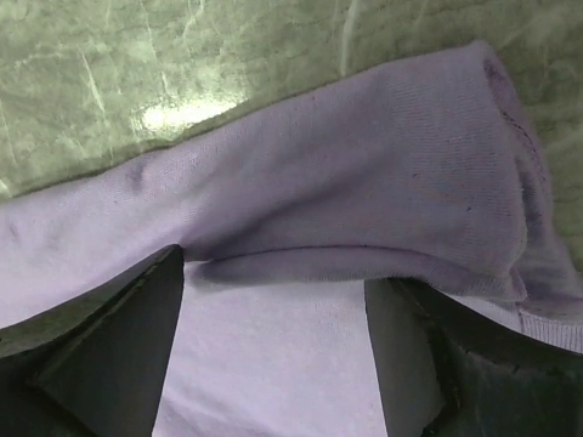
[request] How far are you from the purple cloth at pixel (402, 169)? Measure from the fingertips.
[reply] About 49 mm straight-line.
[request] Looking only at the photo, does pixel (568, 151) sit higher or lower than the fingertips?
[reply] In the photo, pixel (568, 151) appears higher than the fingertips.
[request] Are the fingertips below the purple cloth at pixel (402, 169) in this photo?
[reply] Yes.
